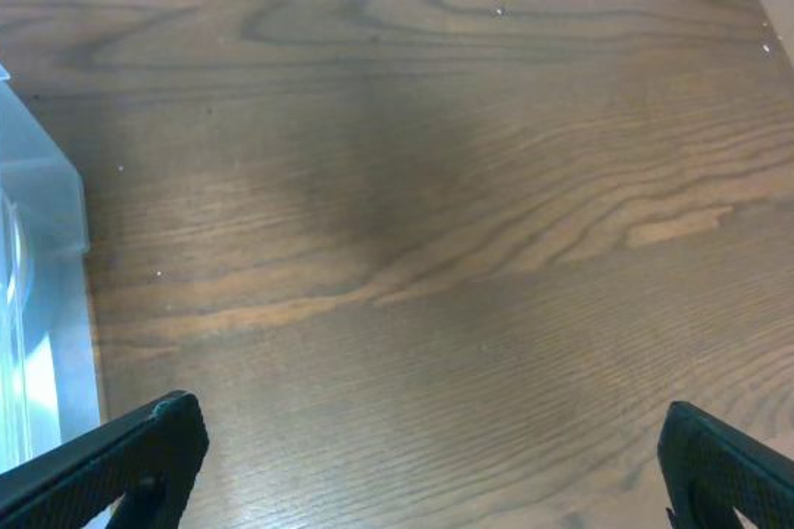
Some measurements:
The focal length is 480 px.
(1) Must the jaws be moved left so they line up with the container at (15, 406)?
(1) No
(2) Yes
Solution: (2)
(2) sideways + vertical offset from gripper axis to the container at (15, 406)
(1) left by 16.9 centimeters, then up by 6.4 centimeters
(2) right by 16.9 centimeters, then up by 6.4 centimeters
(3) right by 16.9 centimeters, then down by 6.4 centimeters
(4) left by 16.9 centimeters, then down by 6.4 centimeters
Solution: (4)
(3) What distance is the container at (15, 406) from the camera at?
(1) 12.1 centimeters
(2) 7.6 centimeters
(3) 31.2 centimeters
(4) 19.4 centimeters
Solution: (4)
